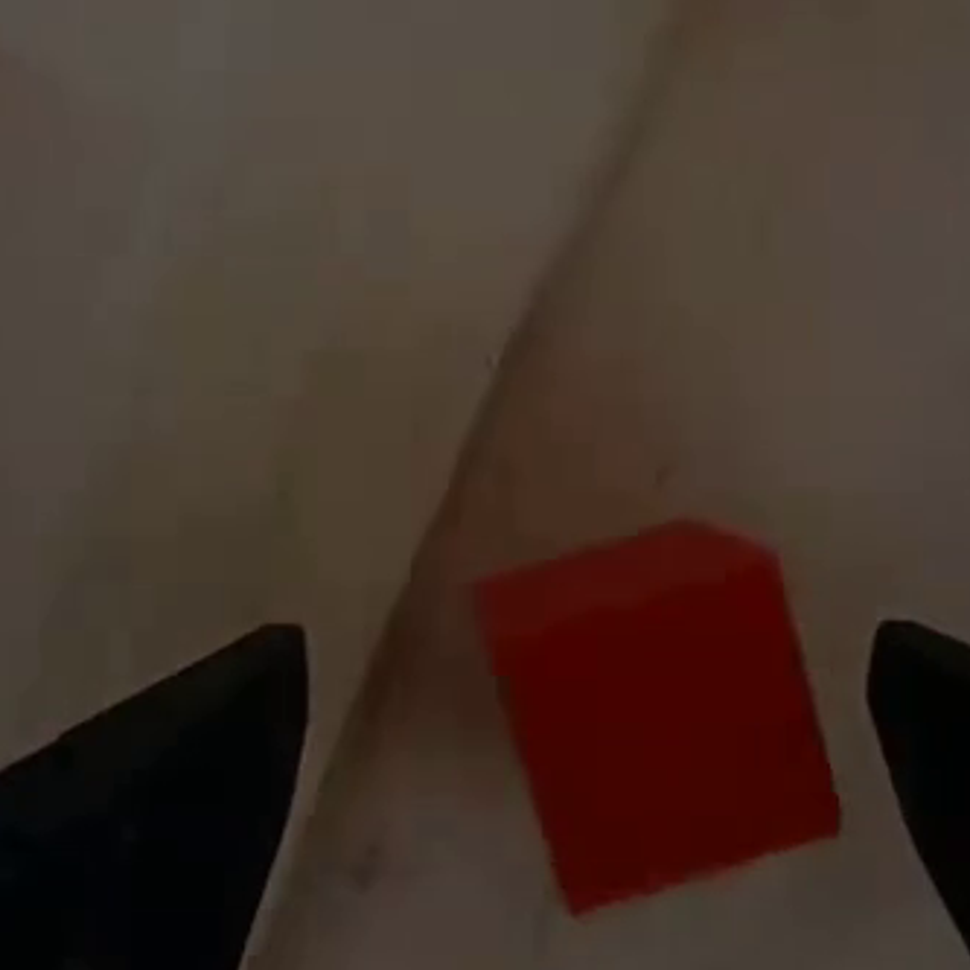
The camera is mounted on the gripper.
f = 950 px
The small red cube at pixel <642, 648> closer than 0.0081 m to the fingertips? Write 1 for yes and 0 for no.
0
